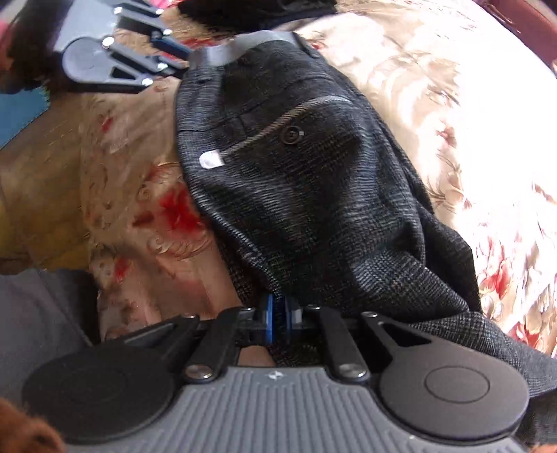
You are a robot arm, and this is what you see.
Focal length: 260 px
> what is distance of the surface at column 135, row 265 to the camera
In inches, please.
7.6in
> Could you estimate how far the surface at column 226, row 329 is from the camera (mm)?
77mm
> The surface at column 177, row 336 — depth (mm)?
72mm
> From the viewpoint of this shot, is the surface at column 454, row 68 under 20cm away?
Nope
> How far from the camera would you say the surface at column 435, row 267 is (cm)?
15.5cm
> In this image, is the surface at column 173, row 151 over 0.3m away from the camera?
Nope
